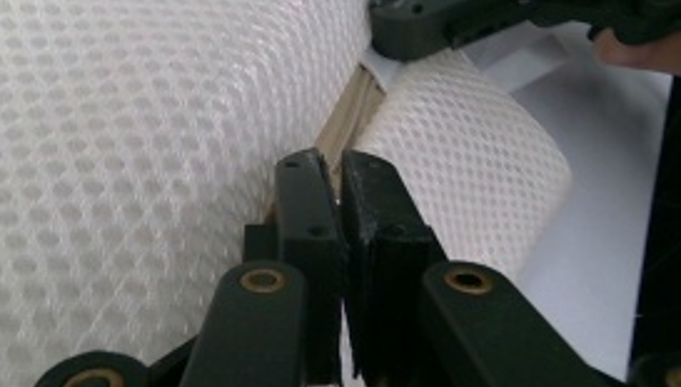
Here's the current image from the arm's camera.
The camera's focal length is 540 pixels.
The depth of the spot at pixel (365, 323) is 3.3 inches.
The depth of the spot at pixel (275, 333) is 2.5 inches.
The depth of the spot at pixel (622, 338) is 8.3 inches.
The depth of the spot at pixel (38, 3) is 4.1 inches.
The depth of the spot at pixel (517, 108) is 7.0 inches.
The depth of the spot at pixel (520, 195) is 6.7 inches.
